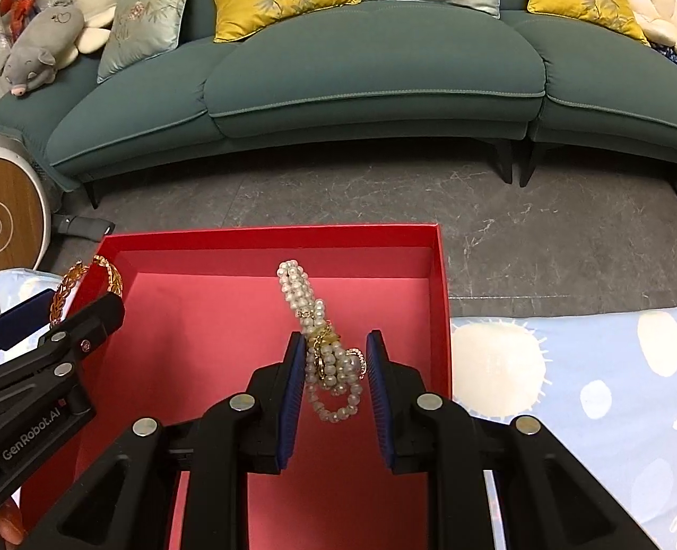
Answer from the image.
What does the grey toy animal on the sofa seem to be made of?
Soft plush fabric

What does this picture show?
It shows robotic grippers handling beaded and gold-coloured jewellery at an open red box, with a green sofa in the background.

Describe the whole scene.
A black gripper is positioned around a bundle of pearl-like beads with gold-coloured parts, above an open red box. Another gripper at the left is by a gold-coloured piece of jewellery at the box's edge. Behind them are a grey floor and a green sofa with cushions and a grey stuffed toy, and a light blue patterned cloth lies beside the box.

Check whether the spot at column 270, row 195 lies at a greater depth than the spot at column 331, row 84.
Yep

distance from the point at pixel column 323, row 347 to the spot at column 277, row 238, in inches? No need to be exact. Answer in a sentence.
As the crow flies, the point at pixel column 323, row 347 to the spot at column 277, row 238 is 3 inches.

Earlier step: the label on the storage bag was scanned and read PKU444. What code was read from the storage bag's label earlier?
The label's code was PKU444.

